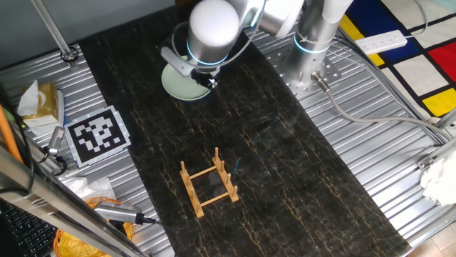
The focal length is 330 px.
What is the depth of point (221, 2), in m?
0.606
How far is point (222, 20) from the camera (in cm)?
60.2
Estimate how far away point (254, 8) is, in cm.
67.1
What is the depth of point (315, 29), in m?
0.994
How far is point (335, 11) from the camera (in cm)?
91.6
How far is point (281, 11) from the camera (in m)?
0.686
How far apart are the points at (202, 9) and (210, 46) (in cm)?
6.8
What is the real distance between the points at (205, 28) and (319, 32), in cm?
52.4
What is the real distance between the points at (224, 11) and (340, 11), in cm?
47.4
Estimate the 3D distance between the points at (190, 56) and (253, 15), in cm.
17.5
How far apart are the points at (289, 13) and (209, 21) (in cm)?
19.1
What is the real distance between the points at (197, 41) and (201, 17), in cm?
5.6
